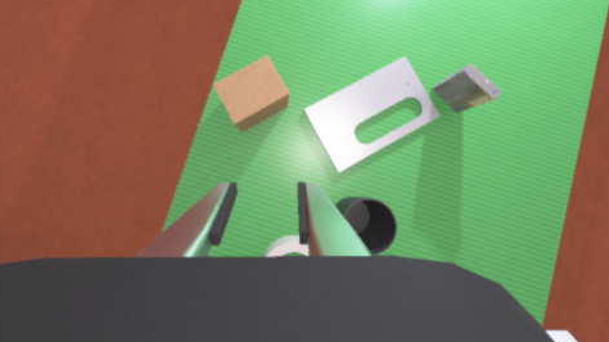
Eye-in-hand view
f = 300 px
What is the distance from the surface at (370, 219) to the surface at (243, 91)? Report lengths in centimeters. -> 28.9
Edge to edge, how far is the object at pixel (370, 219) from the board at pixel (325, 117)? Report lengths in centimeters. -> 4.3
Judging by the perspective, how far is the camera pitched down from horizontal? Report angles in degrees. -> 85
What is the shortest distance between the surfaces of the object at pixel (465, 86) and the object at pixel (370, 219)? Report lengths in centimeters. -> 22.2
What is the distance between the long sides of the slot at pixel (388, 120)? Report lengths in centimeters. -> 3.9
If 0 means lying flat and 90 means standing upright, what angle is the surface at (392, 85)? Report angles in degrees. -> 0
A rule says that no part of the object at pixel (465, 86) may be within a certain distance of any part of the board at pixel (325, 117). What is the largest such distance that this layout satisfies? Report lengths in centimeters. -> 1.6
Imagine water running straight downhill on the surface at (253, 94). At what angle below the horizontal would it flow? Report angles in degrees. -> 0
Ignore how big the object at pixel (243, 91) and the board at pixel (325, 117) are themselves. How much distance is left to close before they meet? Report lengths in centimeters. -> 2.8
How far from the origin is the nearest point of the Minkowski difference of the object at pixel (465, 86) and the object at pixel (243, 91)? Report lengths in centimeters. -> 25.5
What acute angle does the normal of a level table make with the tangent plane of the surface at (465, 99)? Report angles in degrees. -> 0
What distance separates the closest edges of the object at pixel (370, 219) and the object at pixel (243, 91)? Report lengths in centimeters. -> 17.5
